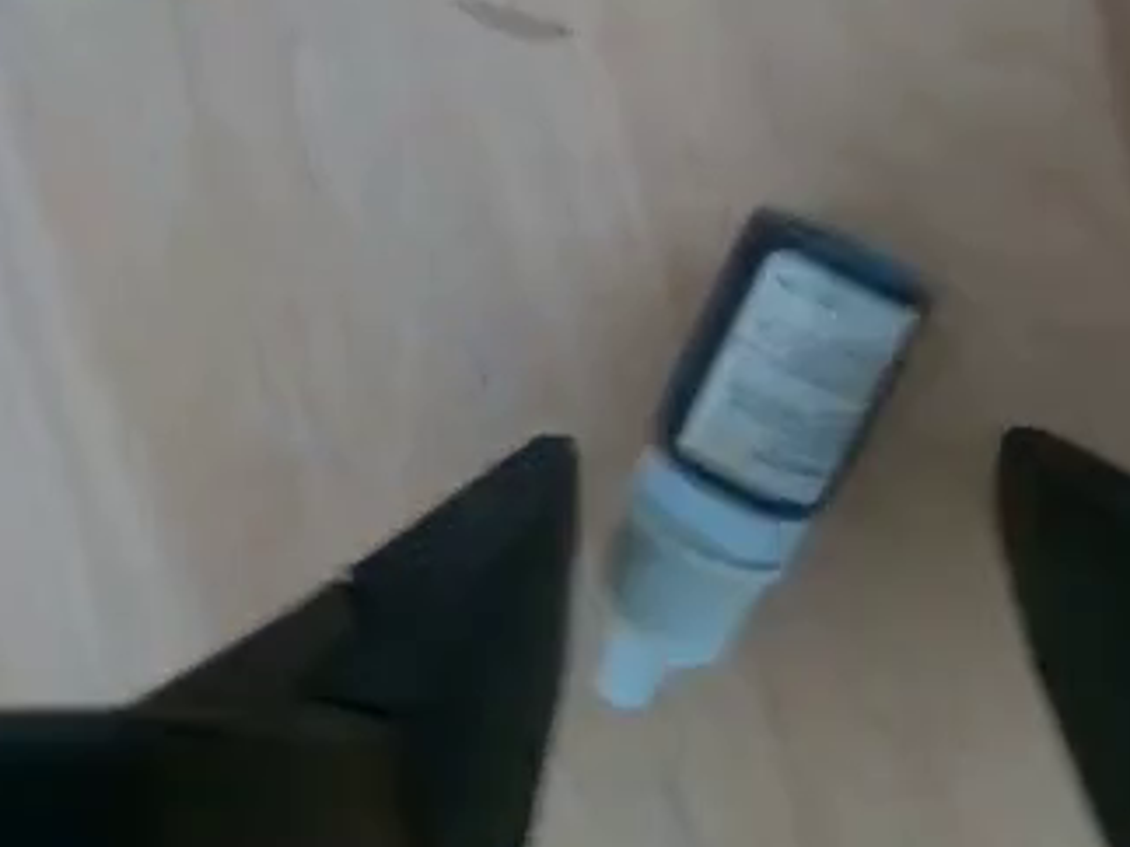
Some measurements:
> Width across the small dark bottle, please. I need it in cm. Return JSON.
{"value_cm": 1.6}
